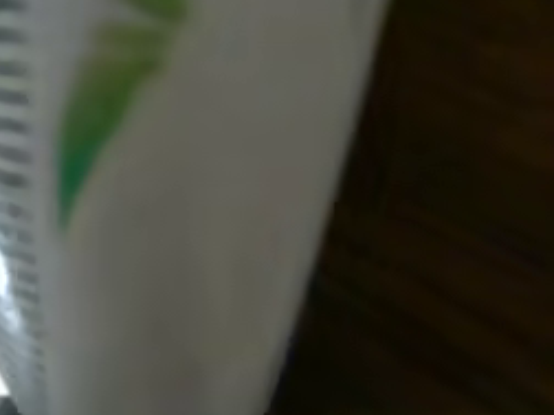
1. What is the distance between the camera and the tube @ (146, 110)?
A: 1.4in
B: 2.4in
B
2. what is distance between point (187, 367) and the tube @ (146, 110)
A: 1.1in
B: 4.4in
C: 0.5in
D: 2.2in
A
3. Tell me the distance from the viewpoint to point (69, 91).
A: 1.6in
B: 2.3in
C: 3.4in
D: 5.0in
B
4. Estimate how far from the lens point (544, 260) is.
A: 2.8in
B: 1.4in
C: 0.7in
A
5. What's the camera depth reading for point (34, 95)?
A: 2.3in
B: 1.2in
A
6. Depth of point (449, 216) from the viewer?
A: 2.9in
B: 7.9in
C: 4.8in
D: 1.8in
A
